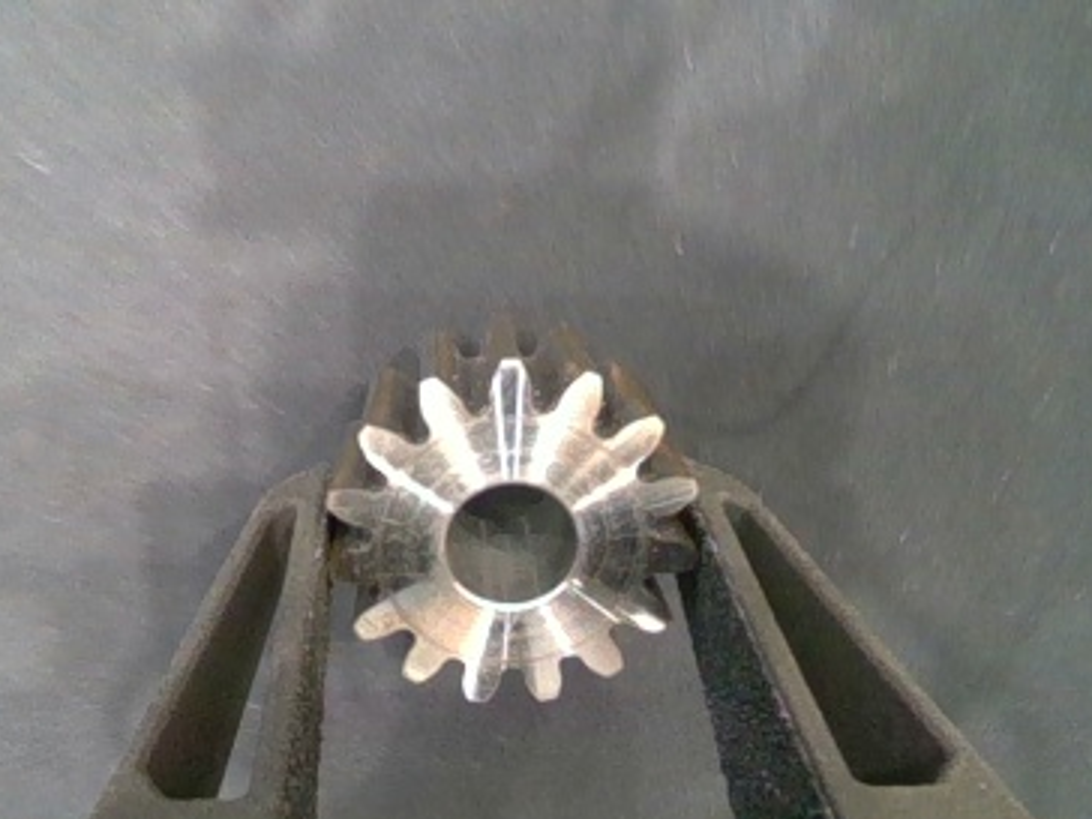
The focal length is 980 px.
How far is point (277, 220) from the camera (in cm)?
12.8
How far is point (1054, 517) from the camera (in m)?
0.14
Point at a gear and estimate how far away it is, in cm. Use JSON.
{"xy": [508, 520], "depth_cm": 11.1}
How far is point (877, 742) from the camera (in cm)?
8.4
